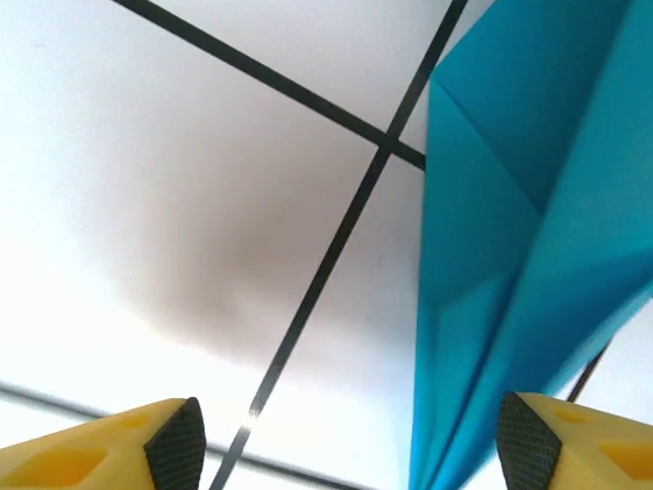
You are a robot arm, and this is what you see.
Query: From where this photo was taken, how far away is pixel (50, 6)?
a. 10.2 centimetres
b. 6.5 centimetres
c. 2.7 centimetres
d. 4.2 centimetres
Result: a
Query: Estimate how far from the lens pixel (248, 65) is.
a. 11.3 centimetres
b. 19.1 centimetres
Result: a
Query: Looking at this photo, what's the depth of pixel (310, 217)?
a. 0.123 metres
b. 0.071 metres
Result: a
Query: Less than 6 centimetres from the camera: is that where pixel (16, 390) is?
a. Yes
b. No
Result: b
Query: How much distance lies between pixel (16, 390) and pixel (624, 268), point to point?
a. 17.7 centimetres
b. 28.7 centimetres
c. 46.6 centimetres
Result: a
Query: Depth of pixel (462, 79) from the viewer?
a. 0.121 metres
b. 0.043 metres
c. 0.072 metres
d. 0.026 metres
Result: a
